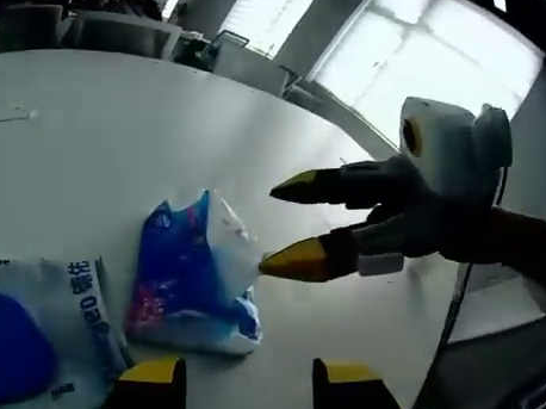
Which one is farther, camera-wise: point <60, 355> or point <138, 97>? Answer: point <138, 97>
So how far is point <284, 59> from point <435, 132>? [inches] A rough figure will do. Answer: 120 inches
Can you see whether point <284, 59> or point <379, 76> is farther from the camera? Answer: point <284, 59>
Is point <253, 380> at a shallower depth than point <435, 132>? Answer yes or no. Answer: no
Kindly provide the distance between point <253, 380> and point <60, 355>. [inches] A rough figure will do. Answer: 6 inches
